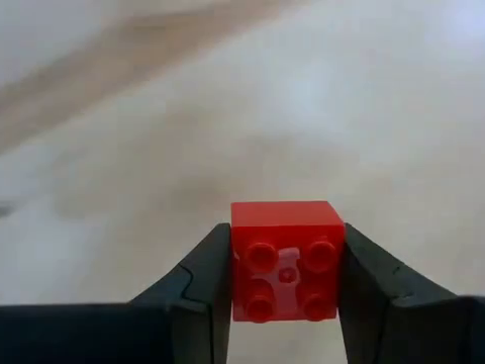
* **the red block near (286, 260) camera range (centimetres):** 8.6
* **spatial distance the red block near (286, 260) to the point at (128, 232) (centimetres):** 8.3
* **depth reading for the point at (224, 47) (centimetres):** 13.4
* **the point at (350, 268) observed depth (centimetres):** 7.9
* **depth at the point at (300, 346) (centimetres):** 17.5
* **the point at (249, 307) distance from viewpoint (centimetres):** 8.7
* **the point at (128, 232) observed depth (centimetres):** 14.2
